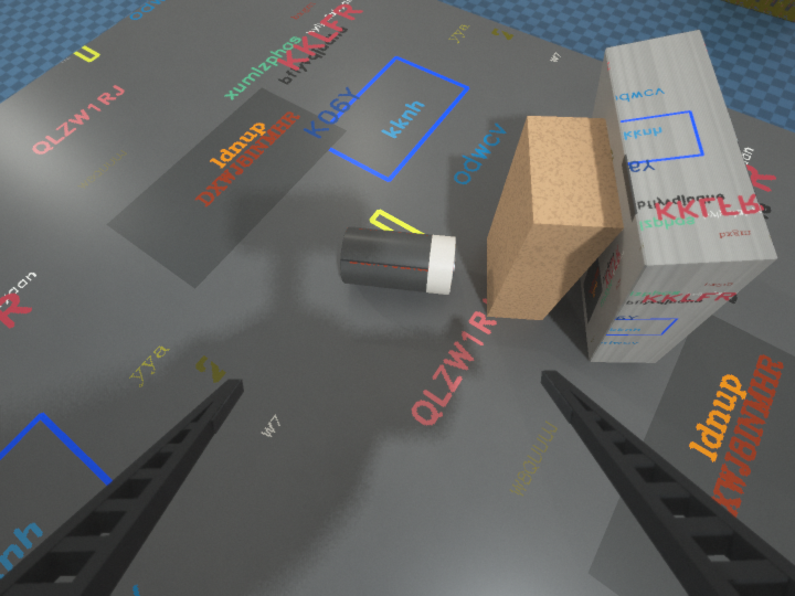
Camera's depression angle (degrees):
66
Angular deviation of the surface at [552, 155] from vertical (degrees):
90
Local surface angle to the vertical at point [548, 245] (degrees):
0
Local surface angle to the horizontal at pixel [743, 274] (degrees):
90
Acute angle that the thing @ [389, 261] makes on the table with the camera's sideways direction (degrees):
8
